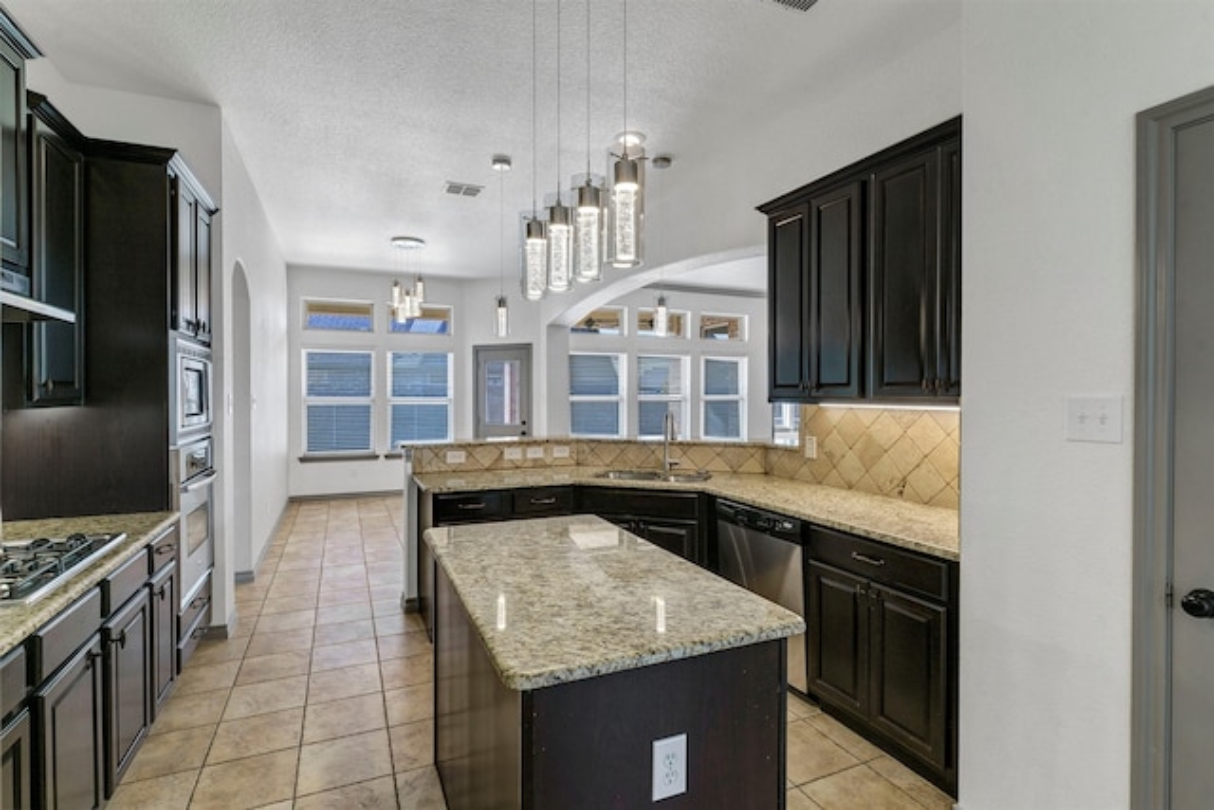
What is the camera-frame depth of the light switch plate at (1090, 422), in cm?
172.0
